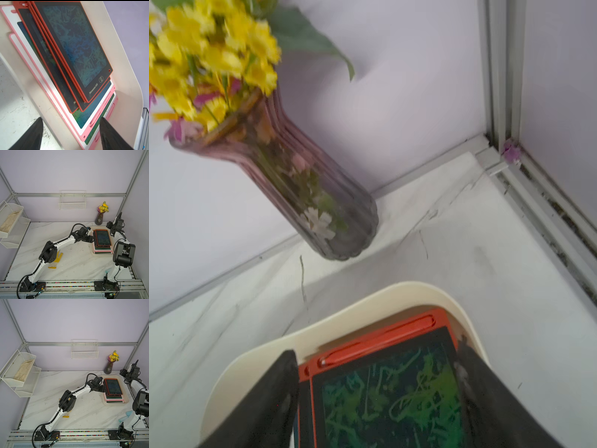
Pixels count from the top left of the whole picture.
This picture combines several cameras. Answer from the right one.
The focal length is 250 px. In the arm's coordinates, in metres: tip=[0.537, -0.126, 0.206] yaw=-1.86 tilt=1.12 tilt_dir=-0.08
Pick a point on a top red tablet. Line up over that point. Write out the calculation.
Top red tablet: at (388, 396)
Spot straight below the gripper: (445, 389)
Offset right in the image: about -0.051 m
Offset up in the image: about -0.004 m
Image right, in the arm's axes = (cos(yaw), sin(yaw)) = (cos(-1.86), sin(-1.86)) = (-0.285, -0.958)
Image up, in the arm's axes = (-sin(yaw), cos(yaw)) = (0.958, -0.285)
Move = offset right * image right + offset up * image up = -0.051 * (-0.285, -0.958) + (-0.004) * (0.958, -0.285) = (0.011, 0.050) m
Goal = tip + move = (0.537, -0.126) + (0.011, 0.050) = (0.548, -0.076) m
Length of the move = sqrt(0.011^2 + 0.050^2) = 0.051 m
Lined up already (within 0.02 m)? 0.051 >= 0.02, so no
